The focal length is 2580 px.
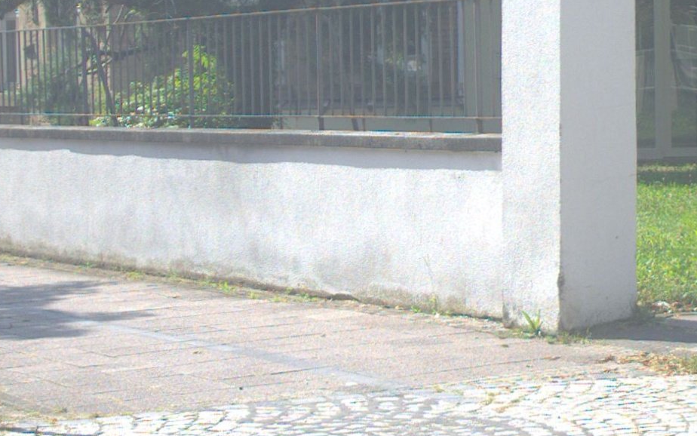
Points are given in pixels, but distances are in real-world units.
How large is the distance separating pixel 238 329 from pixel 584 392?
3478 mm

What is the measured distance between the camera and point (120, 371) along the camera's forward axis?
41.3ft

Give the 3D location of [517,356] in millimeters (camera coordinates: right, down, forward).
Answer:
(805, 657, 12335)

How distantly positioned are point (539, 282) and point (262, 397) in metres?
2.22

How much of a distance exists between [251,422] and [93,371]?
208cm

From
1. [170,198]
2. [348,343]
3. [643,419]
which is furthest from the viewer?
[170,198]

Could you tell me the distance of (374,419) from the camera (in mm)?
10710

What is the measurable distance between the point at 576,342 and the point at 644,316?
1.40ft

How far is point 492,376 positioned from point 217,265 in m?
5.33

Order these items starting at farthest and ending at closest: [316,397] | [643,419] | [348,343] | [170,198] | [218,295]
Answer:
1. [170,198]
2. [218,295]
3. [348,343]
4. [316,397]
5. [643,419]

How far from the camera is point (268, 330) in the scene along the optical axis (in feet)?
46.3

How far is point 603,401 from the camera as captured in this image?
35.9 feet

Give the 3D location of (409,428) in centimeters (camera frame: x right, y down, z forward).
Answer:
(25, 85, 1053)

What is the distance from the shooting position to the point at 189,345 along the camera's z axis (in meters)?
13.6

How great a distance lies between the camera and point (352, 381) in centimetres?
1190

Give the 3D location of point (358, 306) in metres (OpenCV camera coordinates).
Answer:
(0.06, 0.51, 15.08)

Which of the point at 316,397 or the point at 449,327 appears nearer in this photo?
the point at 316,397

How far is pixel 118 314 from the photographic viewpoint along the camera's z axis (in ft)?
50.2

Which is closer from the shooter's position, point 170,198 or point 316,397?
point 316,397

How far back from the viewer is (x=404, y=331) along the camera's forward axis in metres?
13.7

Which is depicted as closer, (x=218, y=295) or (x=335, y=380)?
(x=335, y=380)

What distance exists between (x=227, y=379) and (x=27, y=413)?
43.9 inches

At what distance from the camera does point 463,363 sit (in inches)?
476
